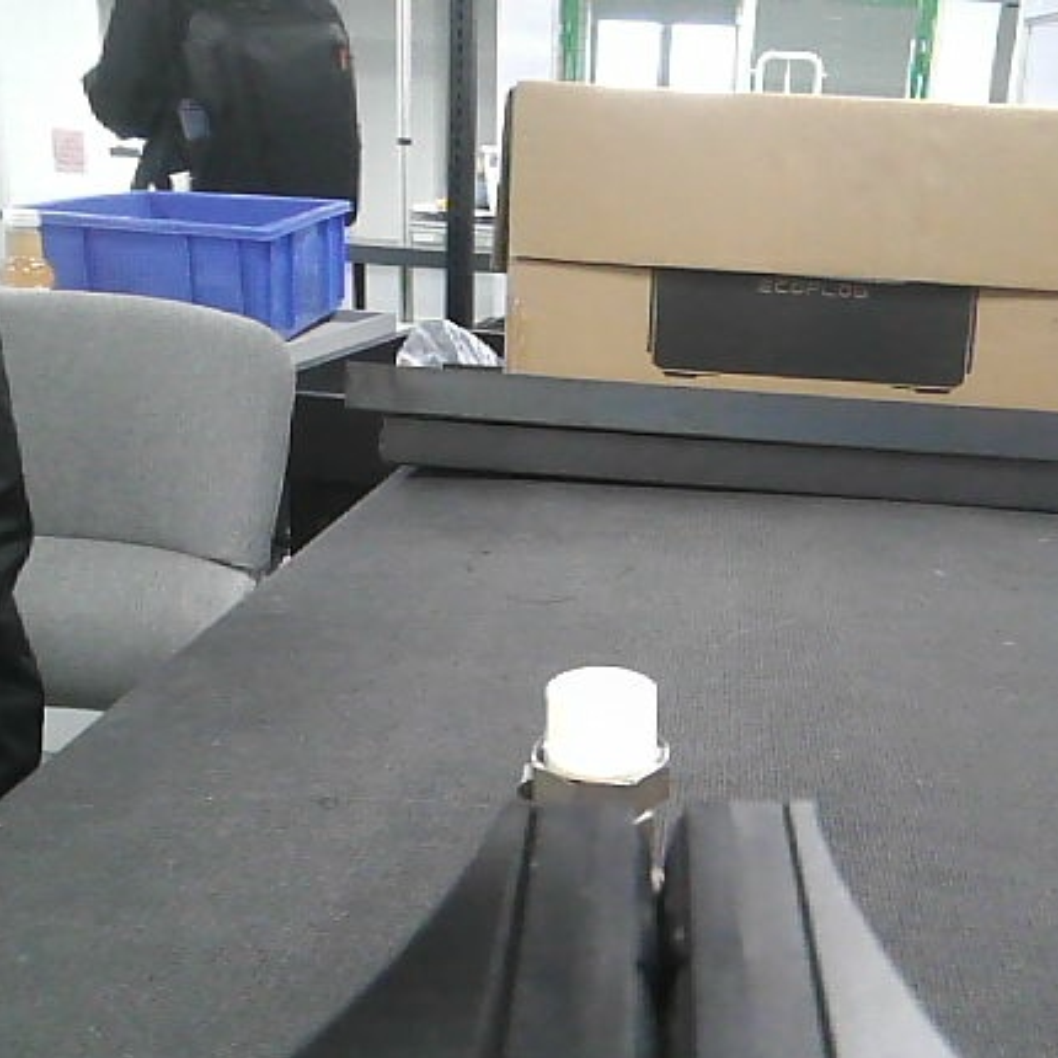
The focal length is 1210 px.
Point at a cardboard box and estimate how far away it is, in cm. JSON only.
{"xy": [827, 249], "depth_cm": 86.3}
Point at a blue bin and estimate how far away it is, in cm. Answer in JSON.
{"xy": [185, 249], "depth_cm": 129.8}
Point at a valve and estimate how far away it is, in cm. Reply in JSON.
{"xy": [604, 719], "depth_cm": 38.5}
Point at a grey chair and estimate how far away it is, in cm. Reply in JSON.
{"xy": [136, 490], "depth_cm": 102.8}
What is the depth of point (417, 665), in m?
0.574
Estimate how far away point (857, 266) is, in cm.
86.6
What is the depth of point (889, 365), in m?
0.885
